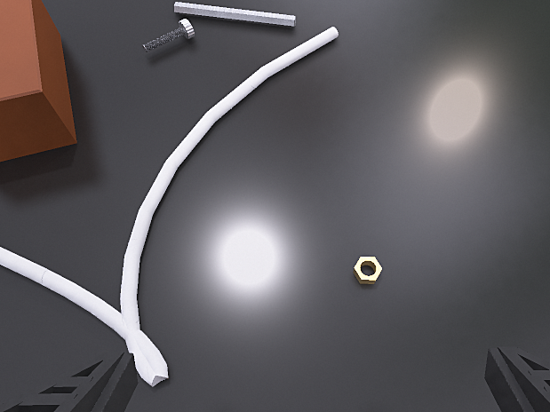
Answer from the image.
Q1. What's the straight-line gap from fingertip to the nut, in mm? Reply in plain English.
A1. 98 millimetres from the fingertips.

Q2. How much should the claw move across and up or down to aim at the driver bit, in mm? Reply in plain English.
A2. 39 millimetres left and 72 millimetres up to line up with the driver bit.

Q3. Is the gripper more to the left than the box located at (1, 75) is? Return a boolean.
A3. False

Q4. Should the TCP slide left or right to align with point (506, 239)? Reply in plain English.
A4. For point (506, 239), it's right.

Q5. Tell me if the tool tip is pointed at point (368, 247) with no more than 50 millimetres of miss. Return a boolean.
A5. True

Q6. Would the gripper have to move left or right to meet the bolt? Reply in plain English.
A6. Left, no doubt.

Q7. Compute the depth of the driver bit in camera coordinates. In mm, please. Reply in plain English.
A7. I'd estimate 255 millimetres.

